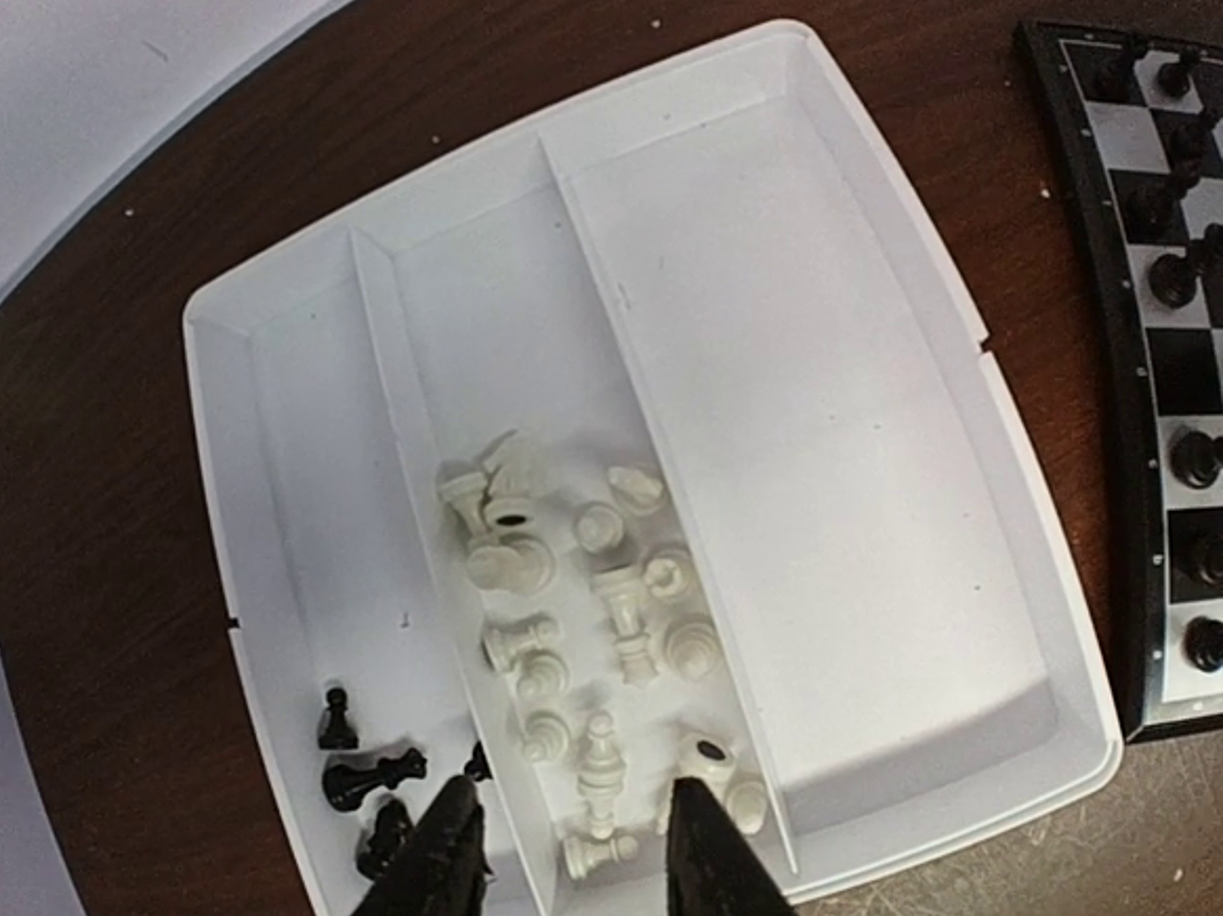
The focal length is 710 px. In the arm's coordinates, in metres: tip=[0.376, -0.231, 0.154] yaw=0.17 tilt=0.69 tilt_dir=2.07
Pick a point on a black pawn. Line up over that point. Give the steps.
Black pawn: pixel (347, 784)
Where the gripper would land: (683, 692)
Error right in the image ≈ -0.122 m
Error up in the image ≈ -0.042 m
Image right, in the arm's axes = (cos(yaw), sin(yaw)) = (cos(0.17), sin(0.17)) = (0.986, 0.169)
Image up, in the arm's axes = (-sin(yaw), cos(yaw)) = (-0.169, 0.986)
Move = error right × image right + error up × image up = -0.122 × (0.986, 0.169) + (-0.042) × (-0.169, 0.986) = (-0.113, -0.062) m
Target = tip + move = (0.376, -0.231) + (-0.113, -0.062) = (0.263, -0.293) m
Distance to move = √((-0.113)² + (-0.062)²) = 0.129 m
Lined up to begin with (within 0.02 m)? 0.129 ≥ 0.02, so no
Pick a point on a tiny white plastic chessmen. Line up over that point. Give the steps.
Tiny white plastic chessmen: pixel (543, 732)
Where the gripper would land: (683, 692)
Error right in the image ≈ -0.047 m
Error up in the image ≈ -0.014 m
Image right, in the arm's axes = (cos(yaw), sin(yaw)) = (cos(0.17), sin(0.17)) = (0.986, 0.169)
Image up, in the arm's axes = (-sin(yaw), cos(yaw)) = (-0.169, 0.986)
Move = error right × image right + error up × image up = -0.047 × (0.986, 0.169) + (-0.014) × (-0.169, 0.986) = (-0.044, -0.022) m
Target = tip + move = (0.376, -0.231) + (-0.044, -0.022) = (0.332, -0.253) m
Distance to move = √((-0.044)² + (-0.022)²) = 0.049 m
Lined up to begin with (within 0.02 m)? 0.049 ≥ 0.02, so no
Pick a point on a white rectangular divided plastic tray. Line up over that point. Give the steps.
White rectangular divided plastic tray: pixel (688, 274)
Where the gripper would land: (683, 692)
Error right in the image ≈ 0.006 m
Error up in the image ≈ 0.146 m
Image right, in the arm's axes = (cos(yaw), sin(yaw)) = (cos(0.17), sin(0.17)) = (0.986, 0.169)
Image up, in the arm's axes = (-sin(yaw), cos(yaw)) = (-0.169, 0.986)
Move = error right × image right + error up × image up = 0.006 × (0.986, 0.169) + 0.146 × (-0.169, 0.986) = (-0.019, 0.145) m
Target = tip + move = (0.376, -0.231) + (-0.019, 0.145) = (0.357, -0.086) m
Distance to move = √((-0.019)² + 0.145²) = 0.146 m
Lined up to begin with (within 0.02 m)? 0.146 ≥ 0.02, so no
